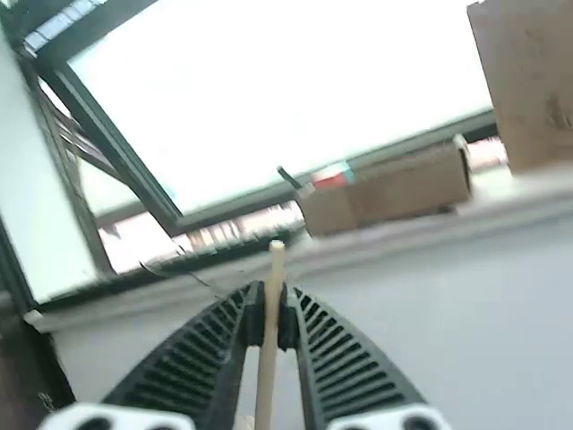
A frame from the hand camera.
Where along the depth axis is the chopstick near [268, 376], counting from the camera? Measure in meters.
0.132m
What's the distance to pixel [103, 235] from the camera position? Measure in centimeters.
85.1cm
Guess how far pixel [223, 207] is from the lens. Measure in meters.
0.904m
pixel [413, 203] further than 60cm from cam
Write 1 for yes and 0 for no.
0
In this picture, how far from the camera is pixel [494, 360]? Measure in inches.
17.3in
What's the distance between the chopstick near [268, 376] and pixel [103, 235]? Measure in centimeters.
82.1cm
